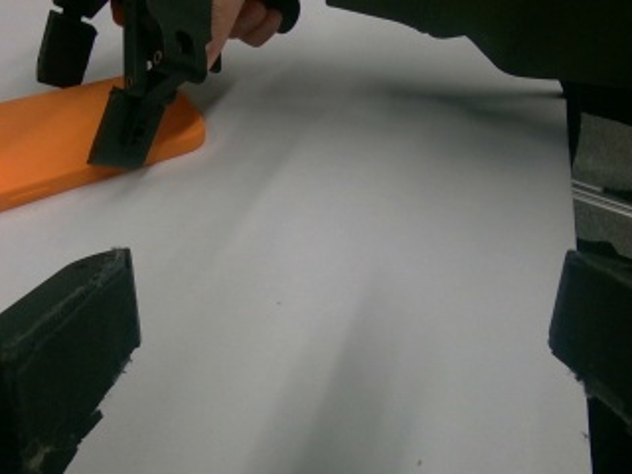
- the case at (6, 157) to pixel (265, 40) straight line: 0.15 meters
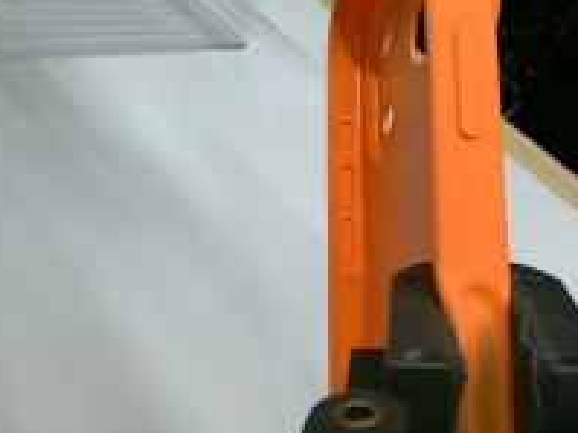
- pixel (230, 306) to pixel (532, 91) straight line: 1.63 meters
